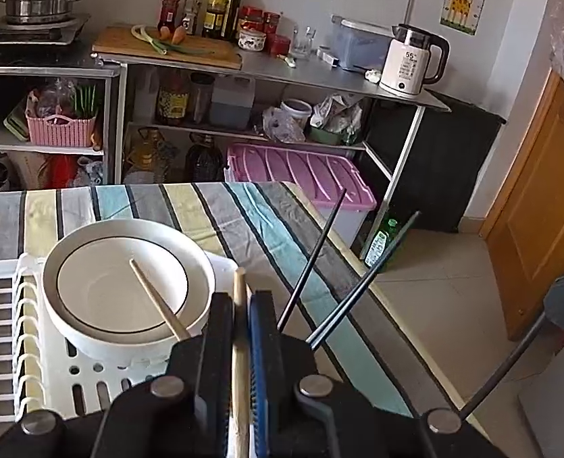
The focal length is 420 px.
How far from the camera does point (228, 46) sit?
1295 millimetres

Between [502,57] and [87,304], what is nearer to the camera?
[87,304]

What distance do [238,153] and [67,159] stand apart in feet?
2.15

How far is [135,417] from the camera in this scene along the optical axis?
0.07m

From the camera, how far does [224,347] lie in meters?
0.10

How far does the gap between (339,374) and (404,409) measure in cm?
8.1

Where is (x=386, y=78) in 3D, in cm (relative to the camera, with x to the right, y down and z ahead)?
(36.6, -50.6, 133.2)

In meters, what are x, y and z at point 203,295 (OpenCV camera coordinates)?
(-0.067, 0.058, 0.354)

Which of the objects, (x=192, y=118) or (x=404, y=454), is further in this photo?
(x=192, y=118)

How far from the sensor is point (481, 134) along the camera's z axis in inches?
71.53

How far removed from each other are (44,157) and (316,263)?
126.7 centimetres

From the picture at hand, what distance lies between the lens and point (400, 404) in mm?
397

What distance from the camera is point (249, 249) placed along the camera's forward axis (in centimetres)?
54.0

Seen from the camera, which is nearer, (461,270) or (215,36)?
(215,36)

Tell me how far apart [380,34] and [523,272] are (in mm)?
1190

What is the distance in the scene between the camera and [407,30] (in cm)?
122.1

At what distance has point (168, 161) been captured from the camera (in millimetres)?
1599

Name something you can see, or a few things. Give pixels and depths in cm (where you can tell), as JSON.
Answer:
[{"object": "white bowl", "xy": [127, 293], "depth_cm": 35.9}, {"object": "wooden chopstick", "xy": [240, 408]}]
